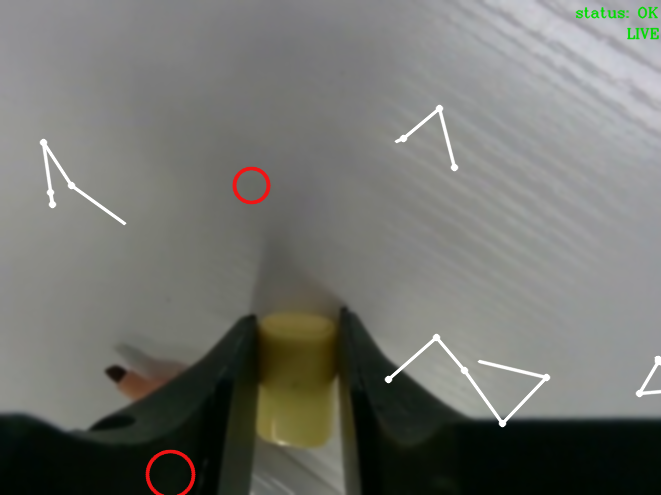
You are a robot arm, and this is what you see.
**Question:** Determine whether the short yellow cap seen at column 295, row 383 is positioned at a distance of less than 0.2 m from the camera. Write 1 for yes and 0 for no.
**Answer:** 1

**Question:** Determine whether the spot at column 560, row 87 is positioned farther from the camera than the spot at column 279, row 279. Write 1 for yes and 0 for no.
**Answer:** 0

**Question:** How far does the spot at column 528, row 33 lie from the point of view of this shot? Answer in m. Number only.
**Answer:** 0.120

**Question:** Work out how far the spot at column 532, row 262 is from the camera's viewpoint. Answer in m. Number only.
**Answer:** 0.141

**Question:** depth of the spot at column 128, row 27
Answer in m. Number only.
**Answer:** 0.126

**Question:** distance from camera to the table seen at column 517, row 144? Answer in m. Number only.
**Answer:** 0.130

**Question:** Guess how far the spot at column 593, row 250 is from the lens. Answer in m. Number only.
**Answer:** 0.138

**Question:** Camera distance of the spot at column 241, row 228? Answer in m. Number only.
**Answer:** 0.144

